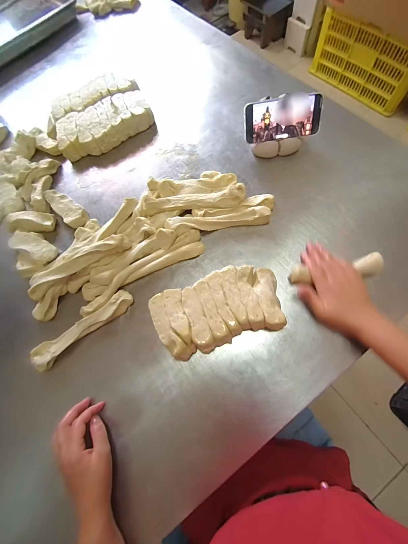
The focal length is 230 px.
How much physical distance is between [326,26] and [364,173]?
58.06 inches

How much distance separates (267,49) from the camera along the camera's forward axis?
174.3 cm

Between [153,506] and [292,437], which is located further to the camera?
[292,437]

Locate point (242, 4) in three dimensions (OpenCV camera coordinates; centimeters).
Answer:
(26.5, -184.9, 162.4)

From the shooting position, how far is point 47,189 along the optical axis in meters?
0.551

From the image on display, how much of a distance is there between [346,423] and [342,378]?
0.163 meters

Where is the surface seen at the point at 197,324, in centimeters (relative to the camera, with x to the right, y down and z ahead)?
(-1.1, 8.7, 39.1)

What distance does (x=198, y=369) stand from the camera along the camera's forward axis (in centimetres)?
40.8

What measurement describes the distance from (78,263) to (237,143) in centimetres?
44.3

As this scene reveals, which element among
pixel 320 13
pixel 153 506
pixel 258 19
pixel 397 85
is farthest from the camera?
pixel 258 19

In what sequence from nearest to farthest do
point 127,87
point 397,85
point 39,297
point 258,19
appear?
point 39,297 < point 127,87 < point 397,85 < point 258,19

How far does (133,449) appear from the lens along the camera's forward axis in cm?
38.7

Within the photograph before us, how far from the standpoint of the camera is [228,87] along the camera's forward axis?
0.633m

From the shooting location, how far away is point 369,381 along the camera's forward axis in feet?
3.139

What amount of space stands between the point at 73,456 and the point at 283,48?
2.452 m

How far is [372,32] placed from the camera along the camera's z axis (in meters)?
1.182

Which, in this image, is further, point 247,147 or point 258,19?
point 258,19

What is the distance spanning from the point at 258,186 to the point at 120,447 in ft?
1.830

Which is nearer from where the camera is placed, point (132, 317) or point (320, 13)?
point (132, 317)

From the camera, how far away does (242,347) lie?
41.2cm

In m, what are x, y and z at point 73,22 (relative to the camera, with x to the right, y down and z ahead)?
(-0.465, -0.888, 0.835)

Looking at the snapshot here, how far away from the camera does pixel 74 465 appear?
1.108ft

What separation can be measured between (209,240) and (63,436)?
0.407m
